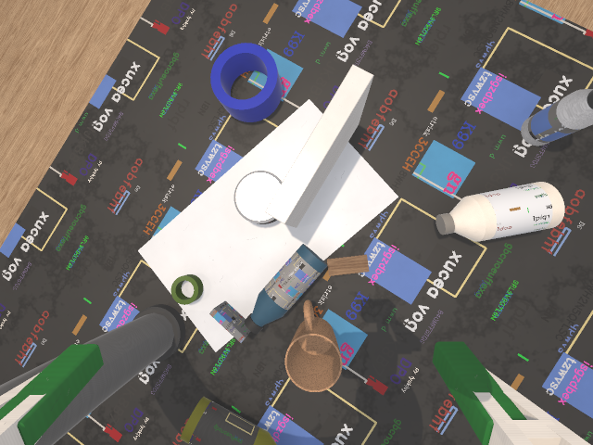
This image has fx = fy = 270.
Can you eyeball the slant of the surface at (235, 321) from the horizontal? 89°.
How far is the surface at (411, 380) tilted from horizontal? 0°.
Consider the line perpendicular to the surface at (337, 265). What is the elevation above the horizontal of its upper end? 90°.
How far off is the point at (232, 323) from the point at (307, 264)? 0.15 meters.
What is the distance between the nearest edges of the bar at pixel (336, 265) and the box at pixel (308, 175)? 0.07 meters.
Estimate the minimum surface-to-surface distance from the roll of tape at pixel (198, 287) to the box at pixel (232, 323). 0.04 meters.
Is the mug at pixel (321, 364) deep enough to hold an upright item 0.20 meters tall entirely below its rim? No.
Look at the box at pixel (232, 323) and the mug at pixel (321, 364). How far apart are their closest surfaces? 0.07 meters.
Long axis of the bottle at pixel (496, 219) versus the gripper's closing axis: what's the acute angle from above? 10°.
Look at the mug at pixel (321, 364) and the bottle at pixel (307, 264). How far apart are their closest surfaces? 0.01 meters.
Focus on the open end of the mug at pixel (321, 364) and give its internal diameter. 0.07 meters.
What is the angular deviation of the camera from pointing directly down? 6°.
